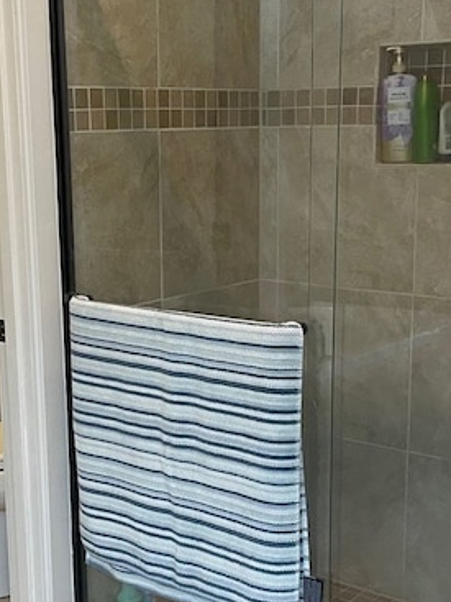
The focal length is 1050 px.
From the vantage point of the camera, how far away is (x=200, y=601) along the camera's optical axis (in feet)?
7.95

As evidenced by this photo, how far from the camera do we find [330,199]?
2513mm

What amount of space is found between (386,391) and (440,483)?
13.9 inches

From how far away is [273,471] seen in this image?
7.29 feet

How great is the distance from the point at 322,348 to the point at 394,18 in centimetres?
89

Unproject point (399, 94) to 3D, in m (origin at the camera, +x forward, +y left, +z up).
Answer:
(2.66, -0.43, 0.51)

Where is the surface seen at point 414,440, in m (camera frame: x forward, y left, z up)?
(2.64, -0.47, -0.35)

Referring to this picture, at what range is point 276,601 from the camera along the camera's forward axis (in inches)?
89.9

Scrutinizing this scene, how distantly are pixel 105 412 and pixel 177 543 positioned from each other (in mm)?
357

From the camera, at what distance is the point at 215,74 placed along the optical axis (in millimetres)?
2756

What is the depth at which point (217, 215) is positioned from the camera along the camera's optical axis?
9.00 feet

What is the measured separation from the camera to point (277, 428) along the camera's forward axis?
220 cm

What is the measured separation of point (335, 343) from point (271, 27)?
89 cm

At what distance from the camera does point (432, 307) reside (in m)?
2.56

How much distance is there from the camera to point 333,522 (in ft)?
7.76

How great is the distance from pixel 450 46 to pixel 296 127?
407mm

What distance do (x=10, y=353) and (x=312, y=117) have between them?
937 millimetres

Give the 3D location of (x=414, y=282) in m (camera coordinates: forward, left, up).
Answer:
(2.57, -0.46, 0.04)
